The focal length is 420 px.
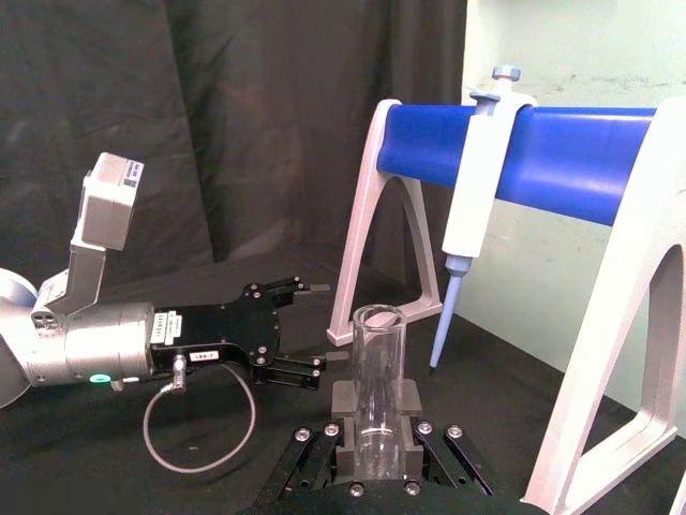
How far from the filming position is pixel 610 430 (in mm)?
371

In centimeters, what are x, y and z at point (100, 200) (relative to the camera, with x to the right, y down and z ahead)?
(-12.9, -3.1, 22.3)

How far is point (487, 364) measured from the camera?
46.6 cm

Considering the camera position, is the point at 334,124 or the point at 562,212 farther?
the point at 334,124

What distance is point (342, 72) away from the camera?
2.422ft

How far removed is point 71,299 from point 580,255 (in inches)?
28.62

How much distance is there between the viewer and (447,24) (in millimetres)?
714

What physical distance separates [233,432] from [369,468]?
0.276 meters

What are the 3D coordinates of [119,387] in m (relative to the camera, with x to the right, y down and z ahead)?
(-0.187, 0.109, 0.351)

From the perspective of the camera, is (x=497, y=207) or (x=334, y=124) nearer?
(x=334, y=124)

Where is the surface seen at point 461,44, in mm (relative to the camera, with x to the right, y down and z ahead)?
(209, -376, 736)

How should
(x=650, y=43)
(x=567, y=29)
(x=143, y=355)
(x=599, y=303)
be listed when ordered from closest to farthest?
(x=599, y=303), (x=143, y=355), (x=650, y=43), (x=567, y=29)

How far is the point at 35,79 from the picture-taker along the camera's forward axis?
0.561m

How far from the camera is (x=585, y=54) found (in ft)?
2.046

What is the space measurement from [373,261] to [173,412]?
0.575 meters

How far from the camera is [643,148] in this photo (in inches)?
8.97

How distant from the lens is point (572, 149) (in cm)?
27.1

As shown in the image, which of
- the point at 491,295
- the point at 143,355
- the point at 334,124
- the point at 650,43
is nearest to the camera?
the point at 143,355

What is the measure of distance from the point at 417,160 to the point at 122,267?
21.14 inches

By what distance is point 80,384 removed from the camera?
0.450 m

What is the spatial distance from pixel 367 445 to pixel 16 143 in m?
0.667

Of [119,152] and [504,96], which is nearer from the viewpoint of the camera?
[504,96]

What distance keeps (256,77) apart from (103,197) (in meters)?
0.540
